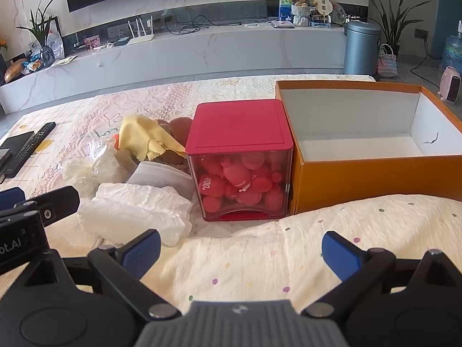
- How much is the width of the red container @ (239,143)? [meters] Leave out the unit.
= 0.11
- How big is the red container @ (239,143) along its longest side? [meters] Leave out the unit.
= 0.16
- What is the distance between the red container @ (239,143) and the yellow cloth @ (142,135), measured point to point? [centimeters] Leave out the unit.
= 15
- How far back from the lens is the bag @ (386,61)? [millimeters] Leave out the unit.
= 1609
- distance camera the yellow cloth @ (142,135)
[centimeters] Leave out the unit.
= 35
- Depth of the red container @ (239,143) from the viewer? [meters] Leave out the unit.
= 0.29
